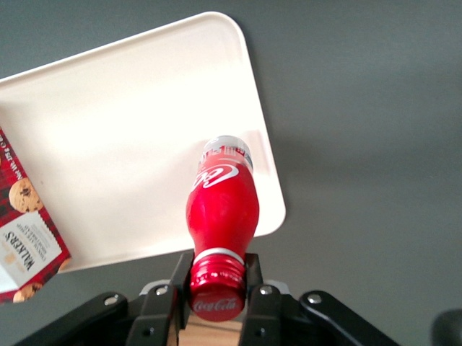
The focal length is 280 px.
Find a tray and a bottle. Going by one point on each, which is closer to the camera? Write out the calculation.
Tray: pixel (131, 143), depth ≈ 34.3 cm
Bottle: pixel (220, 206), depth ≈ 15.4 cm
Depths: 15.4 < 34.3
Closer: bottle
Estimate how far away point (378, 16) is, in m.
0.285
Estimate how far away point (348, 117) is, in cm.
32.0
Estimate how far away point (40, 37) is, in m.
0.311
